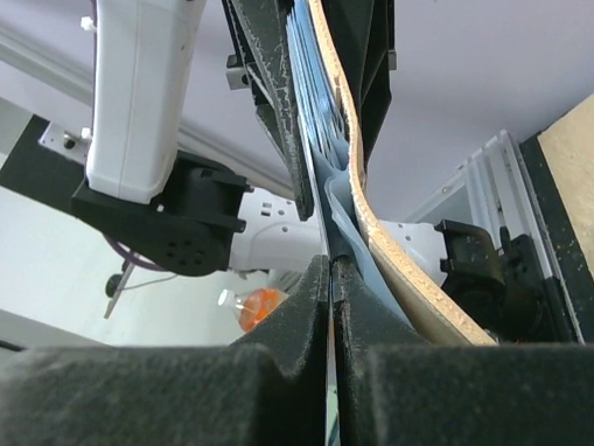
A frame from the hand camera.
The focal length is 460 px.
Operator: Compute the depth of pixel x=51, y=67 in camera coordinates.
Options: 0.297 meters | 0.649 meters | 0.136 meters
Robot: 0.649 meters
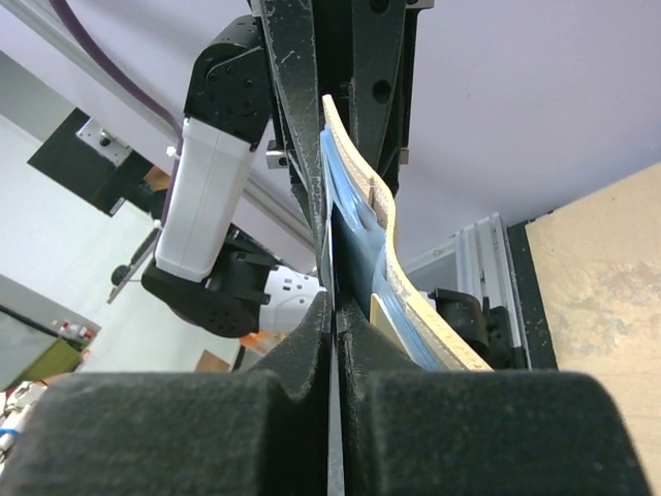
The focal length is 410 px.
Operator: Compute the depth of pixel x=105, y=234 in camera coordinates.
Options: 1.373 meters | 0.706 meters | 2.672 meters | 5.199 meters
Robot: 2.672 meters
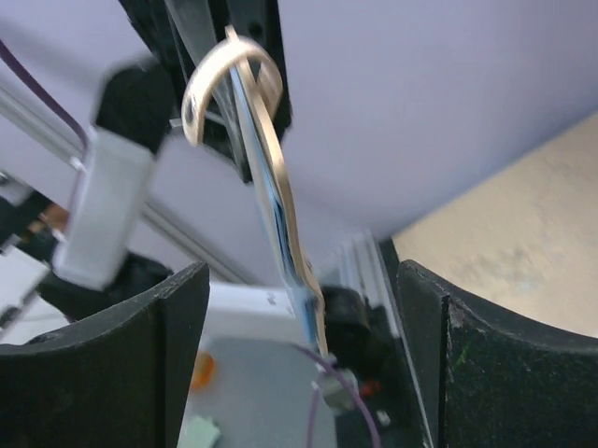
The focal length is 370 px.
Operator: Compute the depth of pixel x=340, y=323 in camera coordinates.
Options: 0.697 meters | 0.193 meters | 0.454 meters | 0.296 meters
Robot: 0.454 meters
